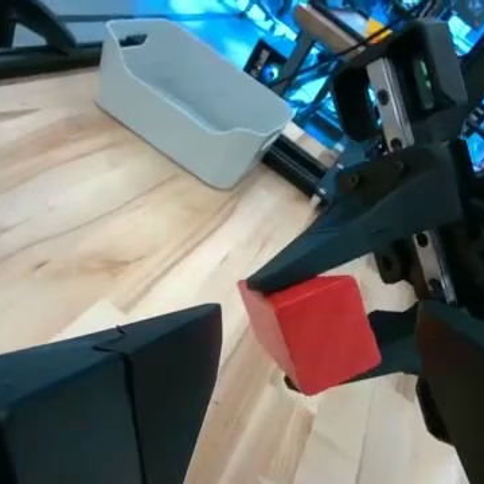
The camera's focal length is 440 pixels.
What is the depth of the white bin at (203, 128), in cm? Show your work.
Physical size ≈ 18.9 cm
Edge pixels: (105, 40), (260, 153)
Size in the image = √((260 − 105)² + (153 − 40)²) = 192 px
Depth = focal length × physical size ÷ size in the image = 440 × 18.9 ÷ 192 = 43.3 cm
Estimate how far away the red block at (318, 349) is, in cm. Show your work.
Physical size ≈ 3.1 cm
Edge pixels: (298, 286), (330, 385)
Size in the image = √((330 − 298)² + (385 − 286)²) = 104 px
Depth = focal length × physical size ÷ size in the image = 440 × 3.1 ÷ 104 = 13.1 cm
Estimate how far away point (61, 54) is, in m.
0.47
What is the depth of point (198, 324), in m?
0.09
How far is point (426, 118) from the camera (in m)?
0.18
